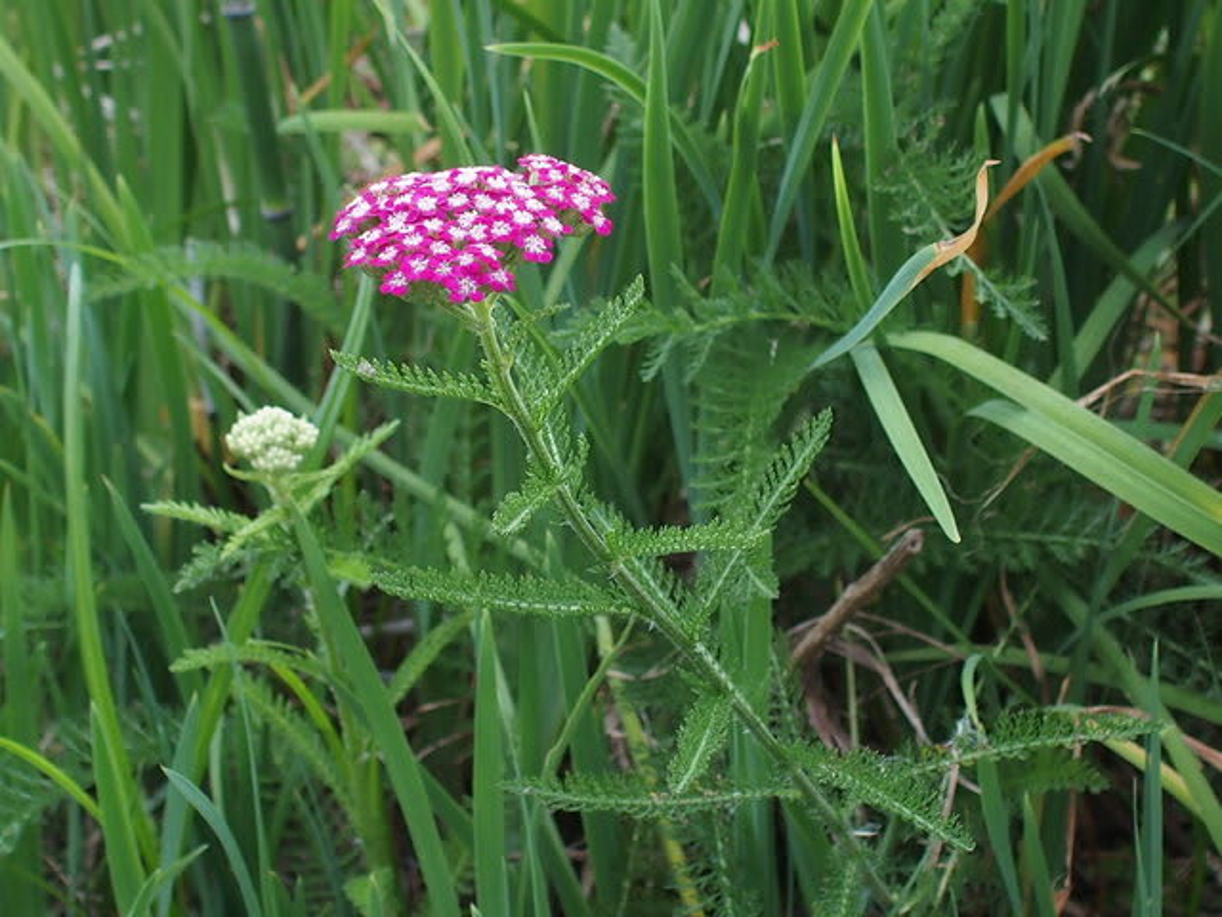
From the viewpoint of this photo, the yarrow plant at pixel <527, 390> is 51.1 cm away.
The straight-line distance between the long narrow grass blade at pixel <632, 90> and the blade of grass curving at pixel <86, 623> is 19.4 cm.
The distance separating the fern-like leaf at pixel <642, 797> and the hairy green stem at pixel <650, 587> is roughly 5.3 cm.
